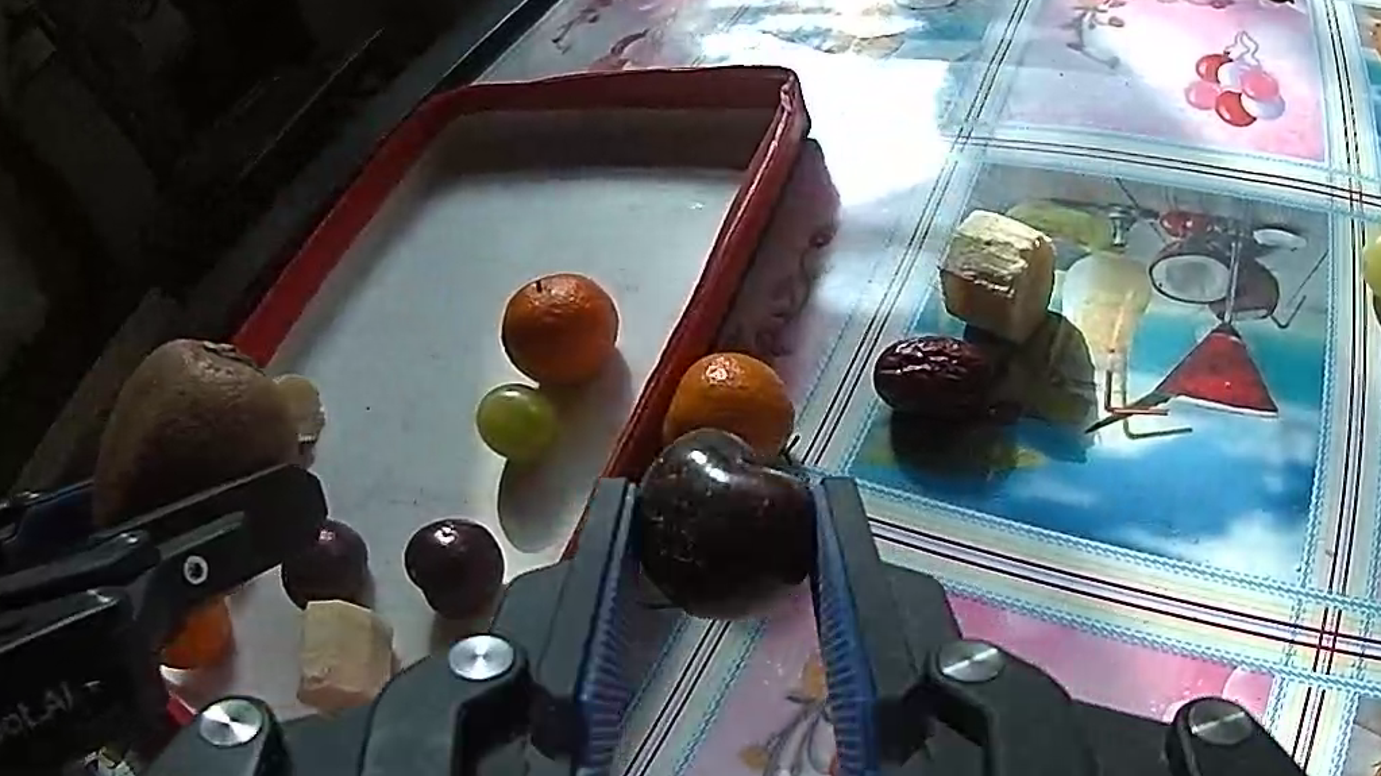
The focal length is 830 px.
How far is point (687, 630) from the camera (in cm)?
19.5
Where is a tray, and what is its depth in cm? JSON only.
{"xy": [648, 184], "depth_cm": 32.0}
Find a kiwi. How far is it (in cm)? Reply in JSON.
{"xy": [199, 416], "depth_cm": 14.0}
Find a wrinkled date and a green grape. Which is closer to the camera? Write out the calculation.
Wrinkled date: at (933, 378), depth ≈ 20.4 cm
Green grape: at (513, 416), depth ≈ 23.4 cm
Compare the depths: 20.4 < 23.4
Answer: wrinkled date
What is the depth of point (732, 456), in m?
0.115
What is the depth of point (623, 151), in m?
0.339
